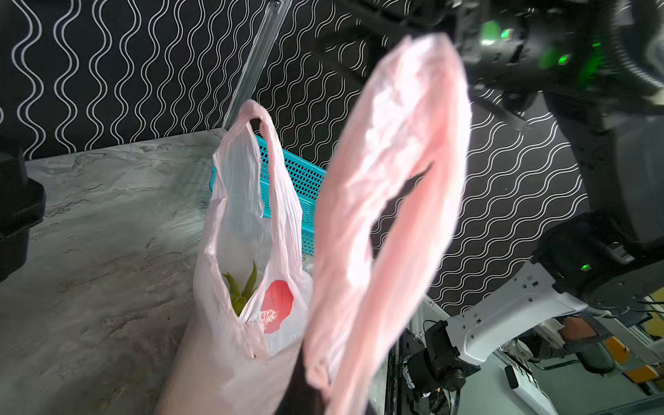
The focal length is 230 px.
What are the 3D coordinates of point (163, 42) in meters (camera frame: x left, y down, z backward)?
(0.315, -0.278, -0.448)

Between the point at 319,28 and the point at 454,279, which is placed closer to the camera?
the point at 319,28

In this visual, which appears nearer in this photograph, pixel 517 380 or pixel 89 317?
pixel 89 317

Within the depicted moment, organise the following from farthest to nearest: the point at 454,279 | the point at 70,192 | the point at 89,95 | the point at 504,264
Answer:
the point at 454,279 → the point at 504,264 → the point at 89,95 → the point at 70,192

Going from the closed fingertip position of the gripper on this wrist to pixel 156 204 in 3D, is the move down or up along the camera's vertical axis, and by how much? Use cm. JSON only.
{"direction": "up", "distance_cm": 3.6}

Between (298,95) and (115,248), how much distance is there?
1.772 feet

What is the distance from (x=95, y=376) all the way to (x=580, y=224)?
0.64 metres

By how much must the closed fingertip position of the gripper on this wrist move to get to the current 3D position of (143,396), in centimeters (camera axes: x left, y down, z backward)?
(21.0, 16.4, -17.0)

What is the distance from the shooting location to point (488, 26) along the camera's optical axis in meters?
0.16

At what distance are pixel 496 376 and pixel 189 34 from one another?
116.2 cm

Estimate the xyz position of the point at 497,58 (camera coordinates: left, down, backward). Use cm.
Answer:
(-12.2, -9.2, -16.5)

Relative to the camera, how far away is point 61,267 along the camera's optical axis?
0.30m

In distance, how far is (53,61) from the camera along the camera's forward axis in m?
0.33

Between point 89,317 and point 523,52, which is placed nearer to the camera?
point 523,52

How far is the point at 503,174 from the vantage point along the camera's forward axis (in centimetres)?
57.3

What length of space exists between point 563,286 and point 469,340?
16.3cm

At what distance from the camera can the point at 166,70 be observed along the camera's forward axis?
0.49 metres

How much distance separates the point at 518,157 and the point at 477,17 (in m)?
0.53

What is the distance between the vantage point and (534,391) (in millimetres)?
695

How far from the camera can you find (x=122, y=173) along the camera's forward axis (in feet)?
1.42

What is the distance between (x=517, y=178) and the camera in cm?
56.6

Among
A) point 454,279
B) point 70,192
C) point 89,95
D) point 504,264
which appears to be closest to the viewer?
point 70,192

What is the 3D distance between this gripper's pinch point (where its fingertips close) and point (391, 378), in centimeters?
49.9

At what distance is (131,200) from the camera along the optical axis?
41.0cm

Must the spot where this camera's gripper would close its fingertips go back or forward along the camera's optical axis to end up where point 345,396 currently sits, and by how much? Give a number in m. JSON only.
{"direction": "back", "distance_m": 0.031}

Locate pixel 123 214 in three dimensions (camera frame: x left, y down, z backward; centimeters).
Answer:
(33.8, 2.9, -38.6)

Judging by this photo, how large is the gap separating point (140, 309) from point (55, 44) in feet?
1.21
